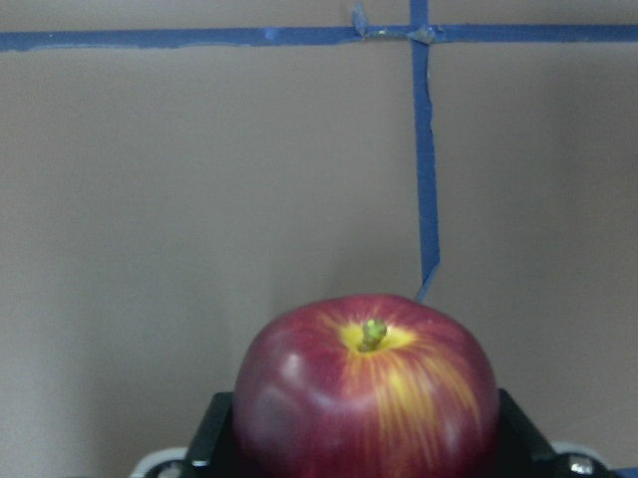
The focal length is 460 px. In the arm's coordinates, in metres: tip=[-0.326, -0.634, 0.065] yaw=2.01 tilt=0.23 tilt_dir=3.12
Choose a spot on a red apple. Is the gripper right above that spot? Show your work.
Red apple: pixel (366, 399)
Where the gripper would land: (357, 406)
Gap right in the image ≈ -0.002 m
Gap up in the image ≈ 0.008 m
Image right, in the arm's axes = (cos(yaw), sin(yaw)) = (cos(2.01), sin(2.01)) = (-0.425, 0.905)
Image up, in the arm's axes = (-sin(yaw), cos(yaw)) = (-0.905, -0.425)
Move = gap right * image right + gap up * image up = -0.002 * (-0.425, 0.905) + 0.008 * (-0.905, -0.425) = (-0.006, -0.005) m
Goal = tip + move = (-0.326, -0.634) + (-0.006, -0.005) = (-0.332, -0.639) m
Length of the move = sqrt((-0.006)^2 + (-0.005)^2) = 0.008 m
Lined up (within 0.02 m)? 0.008 < 0.02, so yes
